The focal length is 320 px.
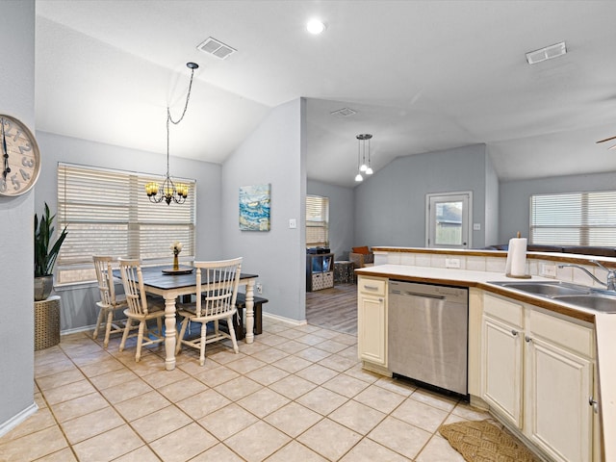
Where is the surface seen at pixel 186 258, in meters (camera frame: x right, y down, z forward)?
(-1.97, 0.44, 5.18)

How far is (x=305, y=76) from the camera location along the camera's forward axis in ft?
12.1

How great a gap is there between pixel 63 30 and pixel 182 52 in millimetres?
1007

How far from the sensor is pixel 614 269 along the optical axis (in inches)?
70.9

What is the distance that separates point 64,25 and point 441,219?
21.8 feet

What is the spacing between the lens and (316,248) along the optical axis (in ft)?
23.0

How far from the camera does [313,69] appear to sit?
3541 mm

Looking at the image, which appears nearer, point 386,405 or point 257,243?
point 386,405

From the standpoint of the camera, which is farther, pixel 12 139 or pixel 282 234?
pixel 282 234

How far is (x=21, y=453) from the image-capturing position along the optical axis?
1.78 metres

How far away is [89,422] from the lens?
2.09 m

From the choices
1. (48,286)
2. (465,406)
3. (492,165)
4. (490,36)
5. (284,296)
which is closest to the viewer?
(465,406)

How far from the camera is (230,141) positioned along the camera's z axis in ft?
16.6

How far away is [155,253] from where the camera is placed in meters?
4.83

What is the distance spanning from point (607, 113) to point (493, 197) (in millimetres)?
2495

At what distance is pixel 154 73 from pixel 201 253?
2.78 metres

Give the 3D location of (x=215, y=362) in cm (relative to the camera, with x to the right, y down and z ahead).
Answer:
(-89, 125, 305)

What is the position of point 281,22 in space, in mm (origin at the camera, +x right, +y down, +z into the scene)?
(-227, -1786, 2740)

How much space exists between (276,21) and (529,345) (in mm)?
3001

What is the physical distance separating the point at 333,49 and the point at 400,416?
320cm

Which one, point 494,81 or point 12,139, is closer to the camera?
point 12,139

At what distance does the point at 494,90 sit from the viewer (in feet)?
13.2

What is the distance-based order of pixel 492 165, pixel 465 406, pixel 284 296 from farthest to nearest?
pixel 492 165 > pixel 284 296 > pixel 465 406
